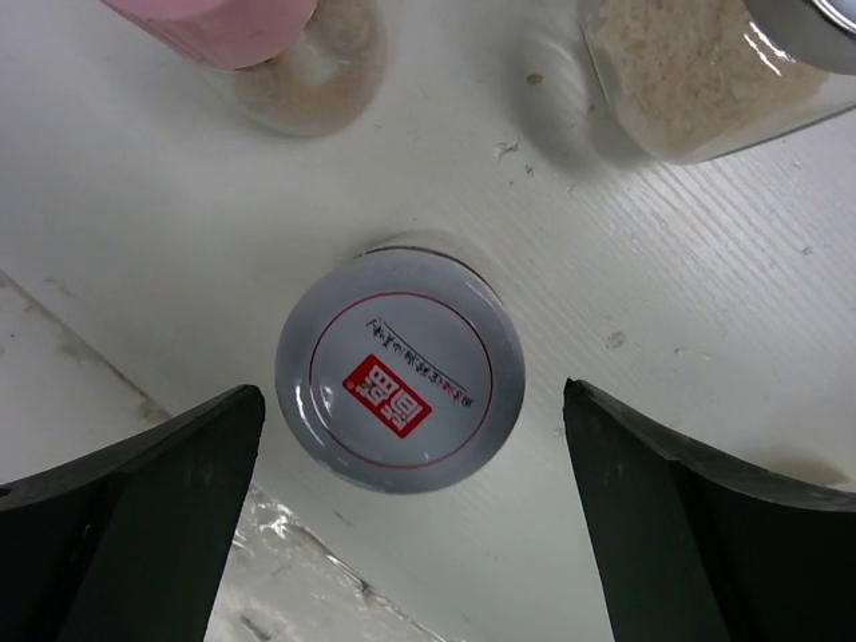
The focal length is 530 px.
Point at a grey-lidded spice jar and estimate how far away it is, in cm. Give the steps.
Location: (400, 380)
Edges: (343, 266), (457, 482)
Apparent span = sqrt((457 - 343)^2 + (482 - 266)^2) = 244 px
Physical span ≈ 6.1 cm
Depth = focal length * physical span / apparent span = 530 * 6.1 / 244 = 13.2 cm
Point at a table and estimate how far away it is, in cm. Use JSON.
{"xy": [694, 335], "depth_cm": 21.9}
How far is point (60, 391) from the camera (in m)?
0.226
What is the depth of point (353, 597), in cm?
24.8
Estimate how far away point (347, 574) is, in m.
0.245
